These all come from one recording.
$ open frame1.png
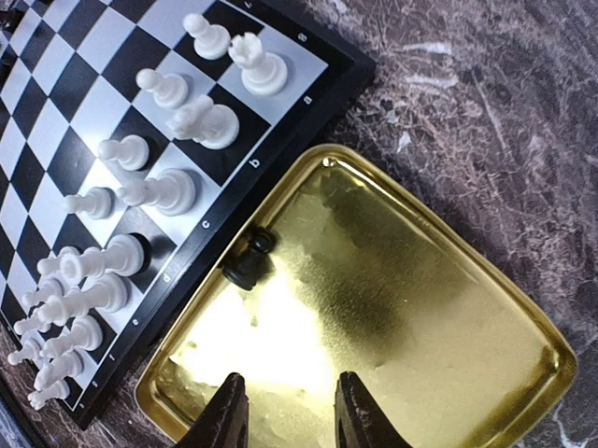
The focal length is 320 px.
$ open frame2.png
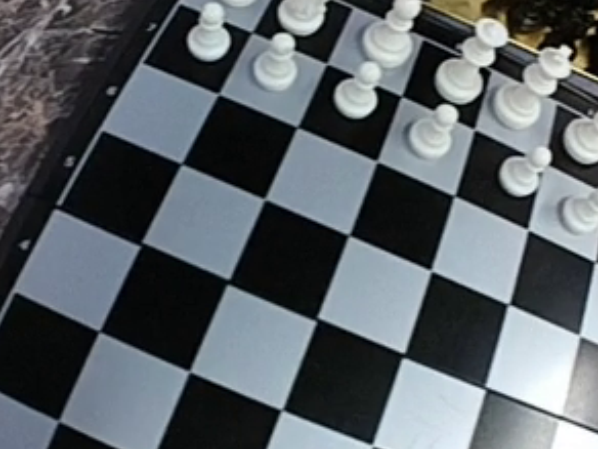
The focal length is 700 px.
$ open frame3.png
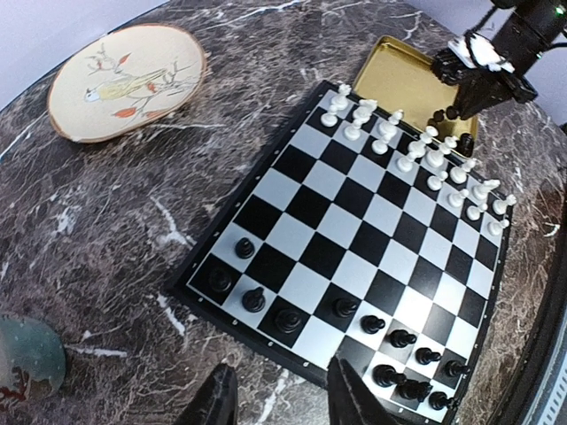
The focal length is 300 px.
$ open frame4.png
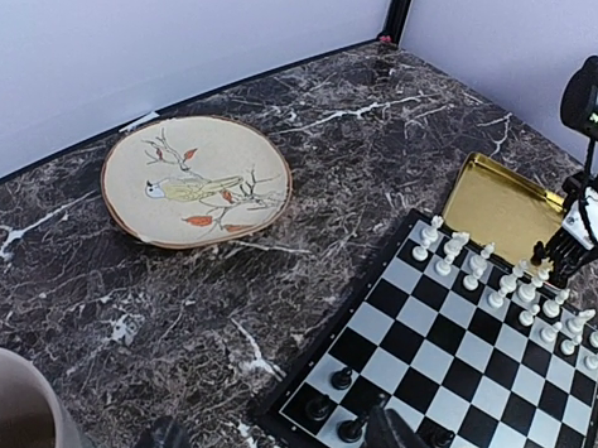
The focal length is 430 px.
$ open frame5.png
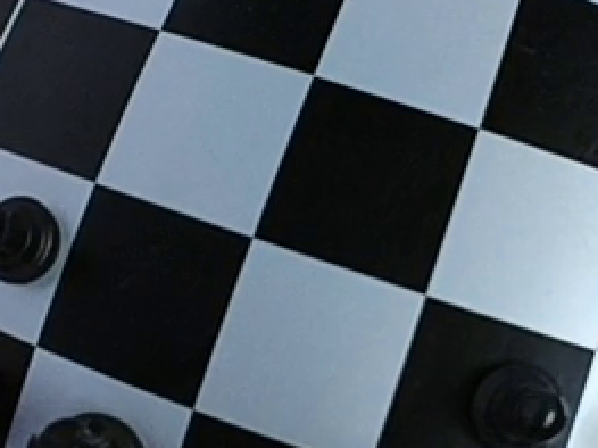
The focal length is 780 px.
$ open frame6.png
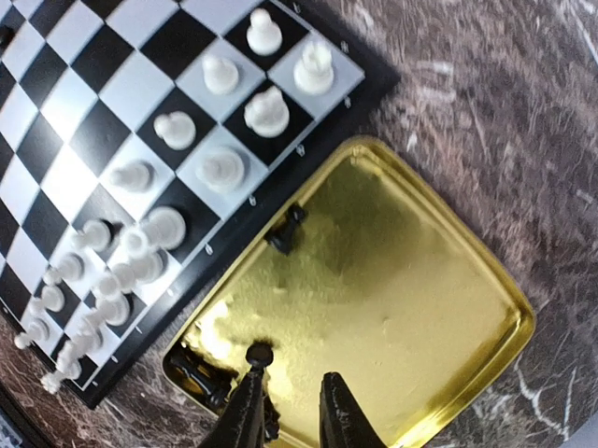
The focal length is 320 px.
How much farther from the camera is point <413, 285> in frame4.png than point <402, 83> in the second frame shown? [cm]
12.5 cm

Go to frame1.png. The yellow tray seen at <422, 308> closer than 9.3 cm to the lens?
No

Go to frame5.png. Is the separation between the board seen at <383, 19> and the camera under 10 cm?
No

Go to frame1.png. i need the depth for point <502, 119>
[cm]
11.5 cm

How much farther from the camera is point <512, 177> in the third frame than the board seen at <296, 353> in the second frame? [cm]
10.8 cm

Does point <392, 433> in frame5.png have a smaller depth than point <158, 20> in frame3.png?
Yes

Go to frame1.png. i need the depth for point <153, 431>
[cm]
16.4 cm

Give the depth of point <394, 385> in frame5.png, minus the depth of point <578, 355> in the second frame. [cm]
-11.3 cm

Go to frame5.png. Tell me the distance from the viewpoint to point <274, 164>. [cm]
13.8 cm

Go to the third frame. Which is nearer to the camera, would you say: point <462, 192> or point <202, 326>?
Point <202, 326>

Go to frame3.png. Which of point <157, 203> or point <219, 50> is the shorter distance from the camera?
Point <157, 203>

